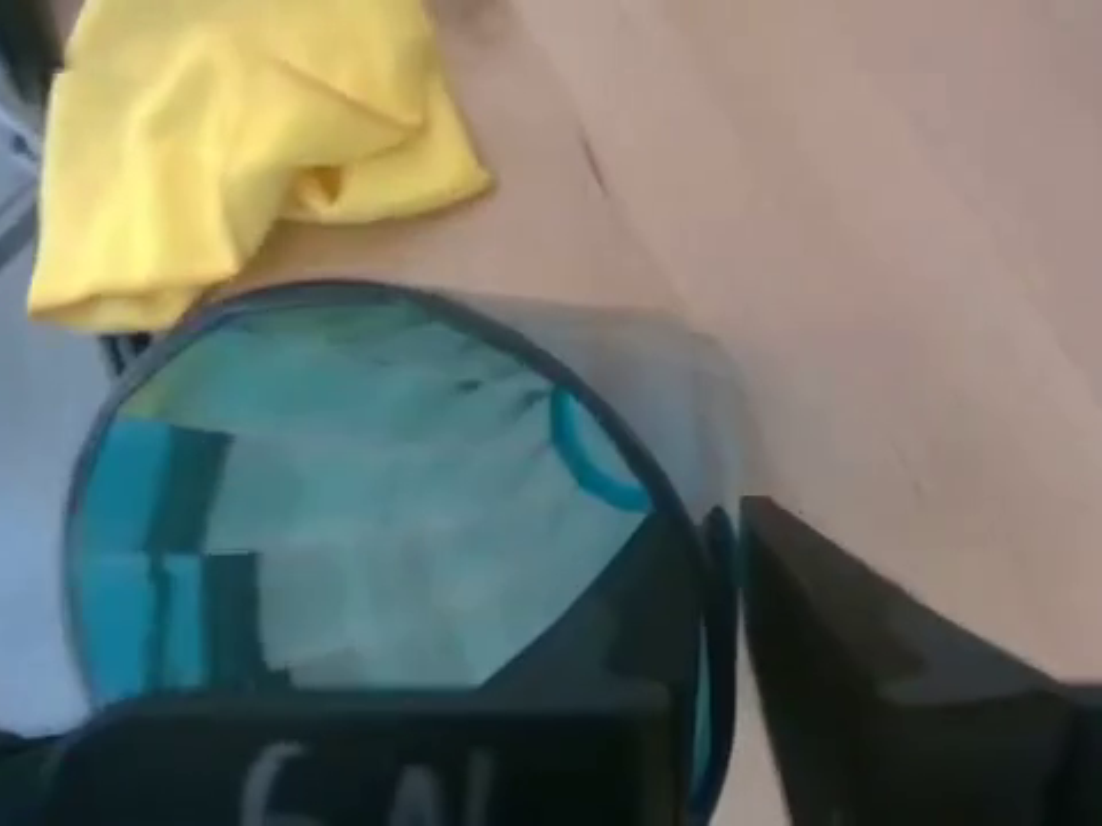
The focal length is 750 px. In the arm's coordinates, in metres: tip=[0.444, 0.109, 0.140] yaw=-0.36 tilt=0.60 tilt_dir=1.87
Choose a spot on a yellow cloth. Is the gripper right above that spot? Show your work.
Yellow cloth: pixel (251, 113)
Spot straight below the gripper: (853, 511)
Gap right in the image ≈ -0.223 m
Gap up in the image ≈ 0.154 m
Image right, in the arm's axes = (cos(yaw), sin(yaw)) = (cos(-0.36), sin(-0.36)) = (0.936, -0.352)
Image up, in the arm's axes = (-sin(yaw), cos(yaw)) = (0.352, 0.936)
Move = gap right · image right + gap up · image up = -0.223 · (0.936, -0.352) + 0.154 · (0.352, 0.936) = (-0.155, 0.223) m
New position = tip + move = (0.444, 0.109) + (-0.155, 0.223) = (0.289, 0.332) m
Distance to move = √((-0.155)² + 0.223²) = 0.272 m
Lined up (within 0.02 m)? 0.272 ≥ 0.02, so no
